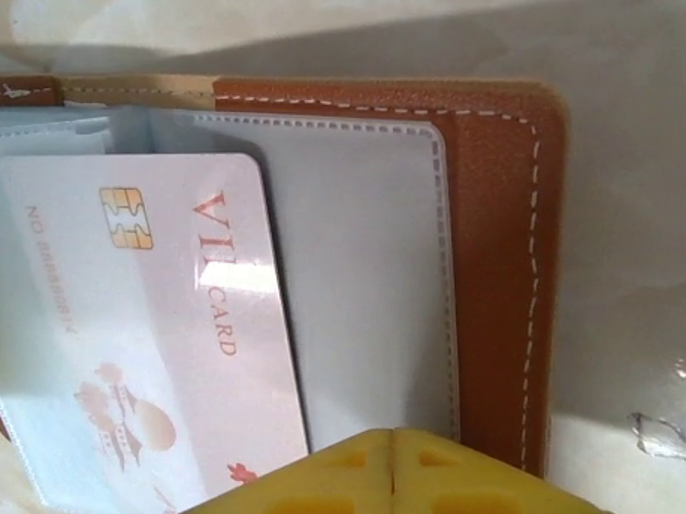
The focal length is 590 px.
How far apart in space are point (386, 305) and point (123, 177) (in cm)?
4.9

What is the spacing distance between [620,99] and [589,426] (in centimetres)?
5.5

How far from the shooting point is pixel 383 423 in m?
0.104

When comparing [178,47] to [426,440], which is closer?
[426,440]

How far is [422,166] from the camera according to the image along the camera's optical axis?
0.083 meters

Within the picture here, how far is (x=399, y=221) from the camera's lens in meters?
0.088

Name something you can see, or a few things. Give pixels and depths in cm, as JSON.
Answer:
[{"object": "whitish credit card", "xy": [160, 307], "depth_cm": 11.1}]

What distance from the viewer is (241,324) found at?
0.347 ft

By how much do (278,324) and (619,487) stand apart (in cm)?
6.6

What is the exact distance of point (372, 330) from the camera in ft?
0.319

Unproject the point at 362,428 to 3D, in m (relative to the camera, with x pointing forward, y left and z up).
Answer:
(0.107, -0.004, -0.031)

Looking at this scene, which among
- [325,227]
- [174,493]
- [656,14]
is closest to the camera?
[656,14]

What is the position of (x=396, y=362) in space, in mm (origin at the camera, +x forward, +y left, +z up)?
(98, -9, -17)

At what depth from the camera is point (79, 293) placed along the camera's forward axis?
11.8 cm

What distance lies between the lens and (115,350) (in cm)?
12.1

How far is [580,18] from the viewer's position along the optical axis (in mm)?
75

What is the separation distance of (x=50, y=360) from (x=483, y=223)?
99 mm

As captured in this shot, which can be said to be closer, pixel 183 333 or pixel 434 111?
pixel 434 111
